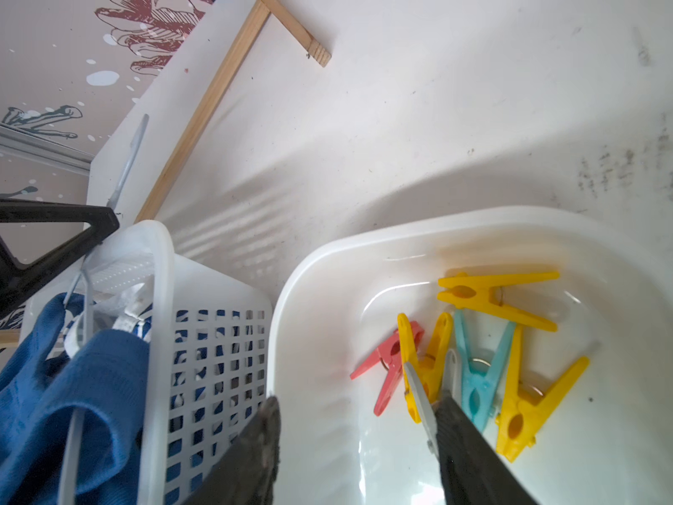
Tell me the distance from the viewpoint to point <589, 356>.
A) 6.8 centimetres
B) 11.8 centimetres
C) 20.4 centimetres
B
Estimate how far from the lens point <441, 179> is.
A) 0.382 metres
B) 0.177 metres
B
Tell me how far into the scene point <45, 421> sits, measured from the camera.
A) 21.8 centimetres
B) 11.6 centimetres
B
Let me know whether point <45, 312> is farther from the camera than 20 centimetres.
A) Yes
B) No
A
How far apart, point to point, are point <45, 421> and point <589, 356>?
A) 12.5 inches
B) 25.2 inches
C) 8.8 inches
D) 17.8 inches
C
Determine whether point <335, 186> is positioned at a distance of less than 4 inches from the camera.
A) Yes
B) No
B
